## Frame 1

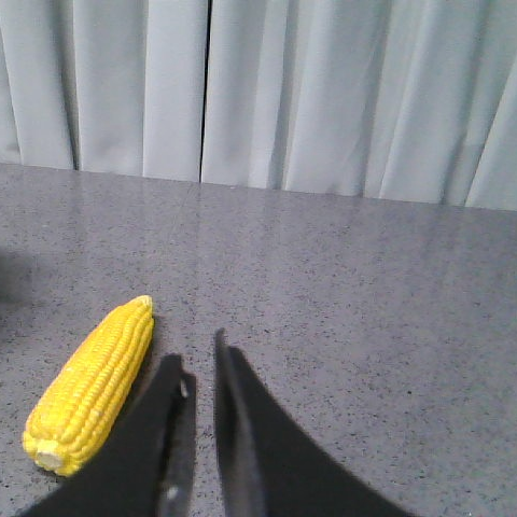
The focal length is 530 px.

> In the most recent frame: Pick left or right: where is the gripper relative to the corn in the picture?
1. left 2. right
2.
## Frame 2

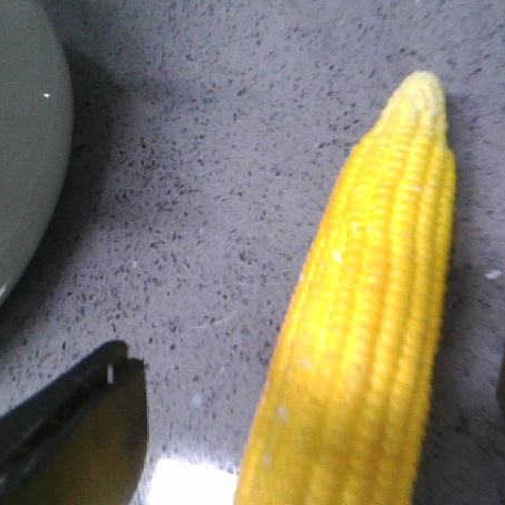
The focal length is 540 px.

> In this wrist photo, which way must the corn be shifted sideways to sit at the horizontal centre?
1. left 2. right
1.
